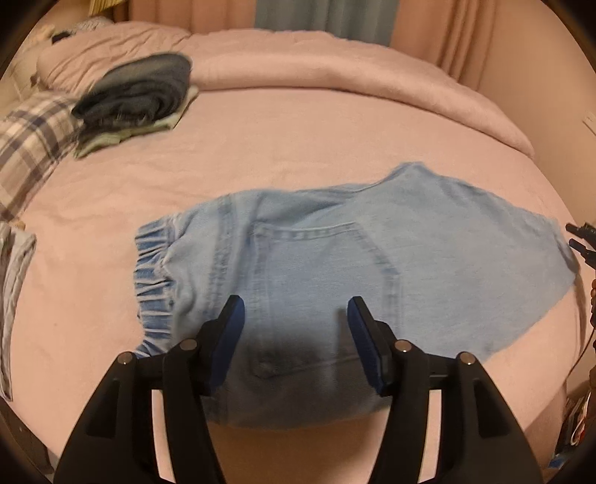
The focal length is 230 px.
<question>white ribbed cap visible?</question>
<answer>No</answer>
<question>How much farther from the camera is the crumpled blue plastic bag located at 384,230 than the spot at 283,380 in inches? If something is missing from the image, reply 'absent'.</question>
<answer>absent</answer>
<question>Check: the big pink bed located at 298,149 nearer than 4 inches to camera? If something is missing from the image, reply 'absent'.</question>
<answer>No</answer>
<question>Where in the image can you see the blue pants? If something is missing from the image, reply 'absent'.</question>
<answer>335,261</answer>
